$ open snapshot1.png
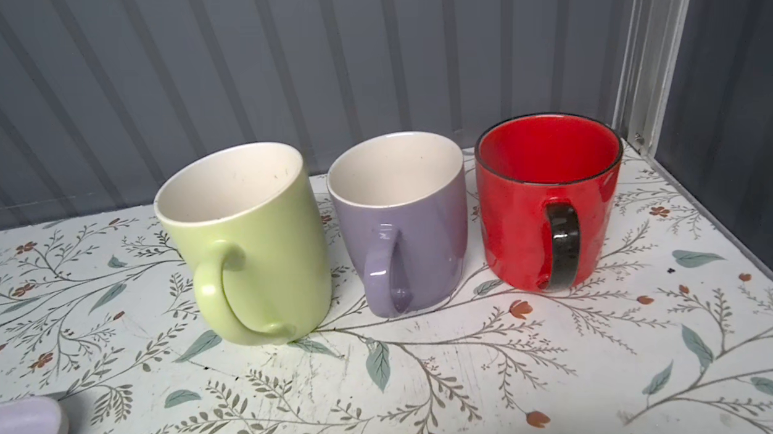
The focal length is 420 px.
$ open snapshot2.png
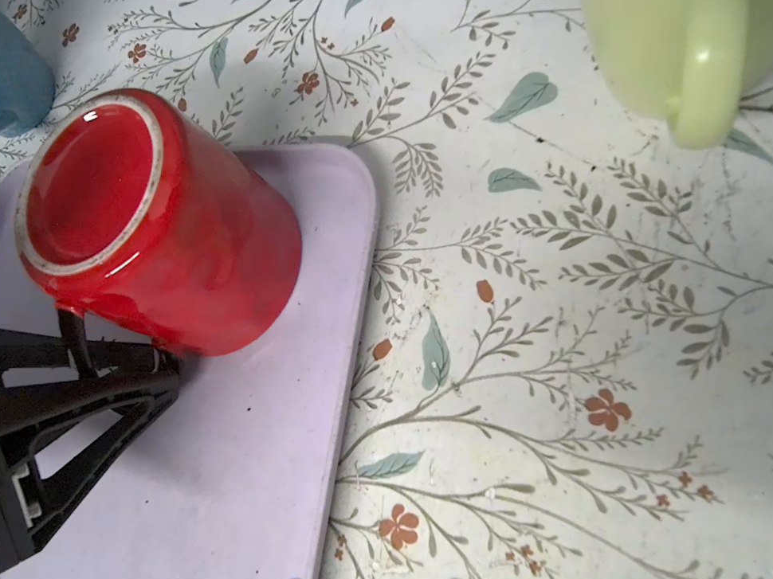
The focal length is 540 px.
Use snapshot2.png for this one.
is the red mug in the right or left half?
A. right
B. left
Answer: B. left
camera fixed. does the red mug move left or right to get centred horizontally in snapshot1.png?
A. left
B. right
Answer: A. left
